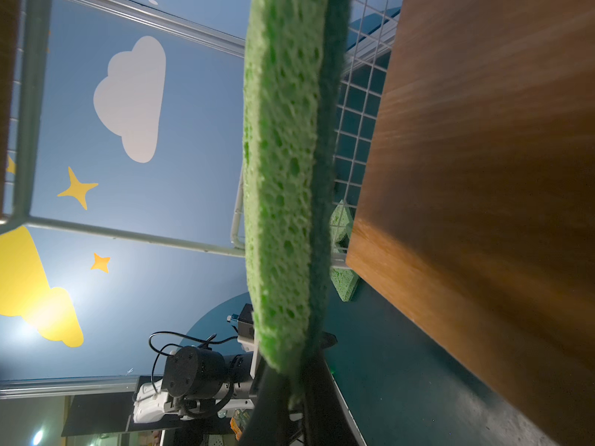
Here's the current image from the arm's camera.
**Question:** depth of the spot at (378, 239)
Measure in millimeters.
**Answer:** 128 millimeters

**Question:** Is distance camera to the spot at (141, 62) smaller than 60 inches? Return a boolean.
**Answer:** True

